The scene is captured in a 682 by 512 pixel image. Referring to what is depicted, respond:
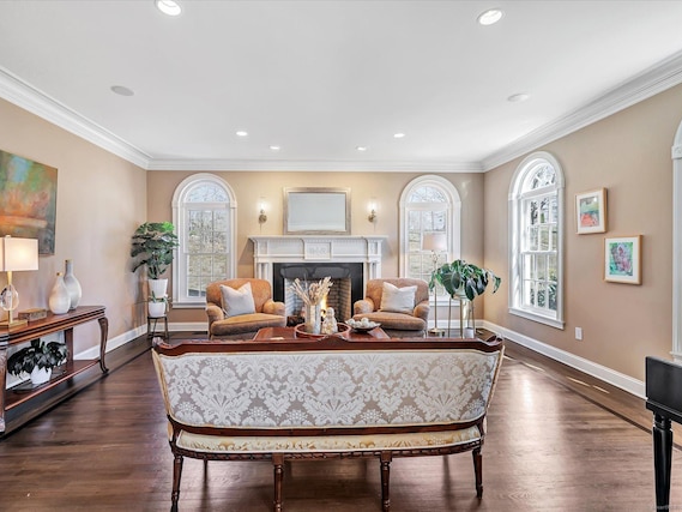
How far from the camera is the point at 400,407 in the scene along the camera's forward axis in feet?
5.52

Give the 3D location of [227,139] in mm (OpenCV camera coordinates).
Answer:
(-1508, -1532, 4420)

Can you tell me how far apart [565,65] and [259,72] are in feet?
8.07

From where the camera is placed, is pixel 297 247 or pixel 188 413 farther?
pixel 297 247

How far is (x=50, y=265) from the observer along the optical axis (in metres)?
3.38

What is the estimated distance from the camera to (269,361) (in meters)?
1.57

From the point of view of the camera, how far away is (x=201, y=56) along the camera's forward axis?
2.53m

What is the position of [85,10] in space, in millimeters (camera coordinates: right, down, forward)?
(-1553, -1492, 1997)

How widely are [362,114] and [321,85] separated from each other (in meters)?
0.78

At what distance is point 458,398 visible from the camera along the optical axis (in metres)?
1.71

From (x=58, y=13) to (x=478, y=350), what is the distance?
3120mm

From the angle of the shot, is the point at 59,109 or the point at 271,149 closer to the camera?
the point at 59,109

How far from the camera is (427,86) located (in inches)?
122

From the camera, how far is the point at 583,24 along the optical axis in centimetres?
229

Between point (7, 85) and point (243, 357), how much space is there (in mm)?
3323

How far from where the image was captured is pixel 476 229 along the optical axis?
5873mm

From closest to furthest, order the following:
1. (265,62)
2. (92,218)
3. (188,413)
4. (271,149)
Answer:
(188,413) → (265,62) → (92,218) → (271,149)

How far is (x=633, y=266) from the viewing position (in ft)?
10.4

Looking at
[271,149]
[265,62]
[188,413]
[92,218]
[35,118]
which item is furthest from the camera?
[271,149]

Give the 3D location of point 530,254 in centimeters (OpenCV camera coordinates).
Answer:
(259, -2, 480)

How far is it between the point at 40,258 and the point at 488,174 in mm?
6131

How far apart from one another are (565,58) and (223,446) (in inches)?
138

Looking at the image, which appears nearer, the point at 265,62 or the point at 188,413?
the point at 188,413
